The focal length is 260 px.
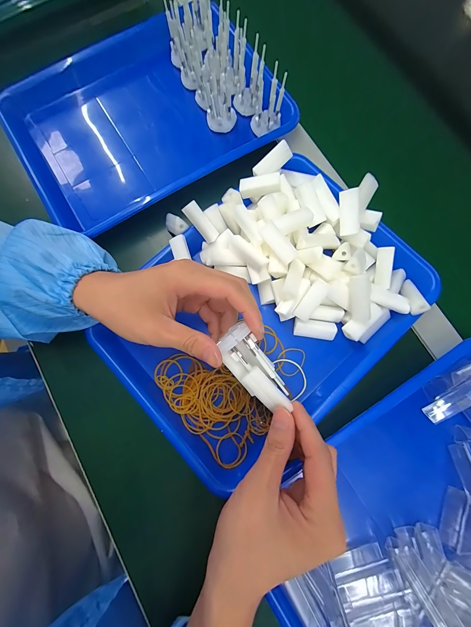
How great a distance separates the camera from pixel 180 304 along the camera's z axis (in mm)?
261

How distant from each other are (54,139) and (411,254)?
492mm

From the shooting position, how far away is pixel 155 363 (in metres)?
0.298

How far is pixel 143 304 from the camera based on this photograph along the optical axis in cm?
20.9

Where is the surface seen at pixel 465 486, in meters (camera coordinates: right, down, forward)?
(0.234, 0.176, 0.264)

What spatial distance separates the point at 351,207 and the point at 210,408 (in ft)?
0.852

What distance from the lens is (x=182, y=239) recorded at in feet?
0.957

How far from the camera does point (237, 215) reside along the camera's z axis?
284mm

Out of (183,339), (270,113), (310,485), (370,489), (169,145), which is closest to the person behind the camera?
(310,485)

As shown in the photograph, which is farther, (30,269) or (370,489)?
(370,489)

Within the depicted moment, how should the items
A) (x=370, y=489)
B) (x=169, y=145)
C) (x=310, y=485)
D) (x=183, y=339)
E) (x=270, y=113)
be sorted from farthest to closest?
(x=169, y=145) → (x=270, y=113) → (x=370, y=489) → (x=183, y=339) → (x=310, y=485)

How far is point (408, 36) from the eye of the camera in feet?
4.241

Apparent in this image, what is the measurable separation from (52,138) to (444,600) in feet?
2.225

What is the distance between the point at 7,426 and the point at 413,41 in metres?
2.073

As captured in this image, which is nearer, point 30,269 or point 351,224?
point 30,269

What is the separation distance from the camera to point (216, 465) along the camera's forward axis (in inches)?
10.55

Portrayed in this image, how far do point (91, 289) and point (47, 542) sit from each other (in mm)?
289

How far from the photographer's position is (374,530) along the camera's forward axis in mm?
270

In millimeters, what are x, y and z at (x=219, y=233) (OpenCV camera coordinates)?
(-19, -91, 303)

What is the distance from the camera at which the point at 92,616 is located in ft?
0.704

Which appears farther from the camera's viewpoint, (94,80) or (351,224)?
(94,80)

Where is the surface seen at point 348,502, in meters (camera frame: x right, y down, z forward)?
(0.131, 0.219, 0.300)

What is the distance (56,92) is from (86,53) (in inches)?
2.56
